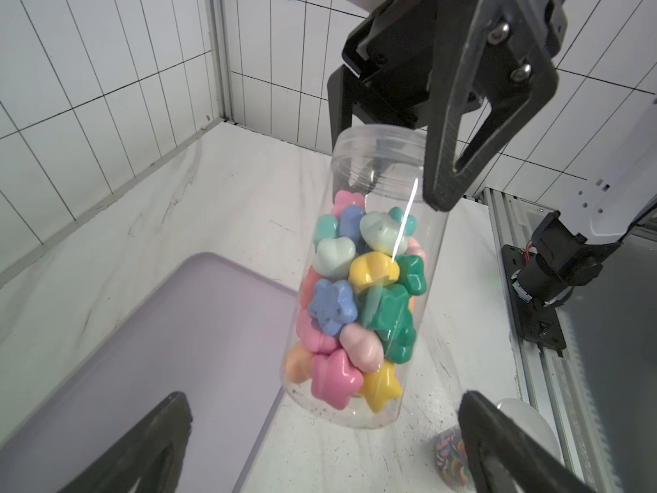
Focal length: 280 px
Input: Current distance from fingertips to the lilac tray near (200, 341) in centimeters? No need to be exact. Tell me briefly.
Output: Distance from the claw tips to the lilac tray near (200, 341) is estimated at 30 centimetres.
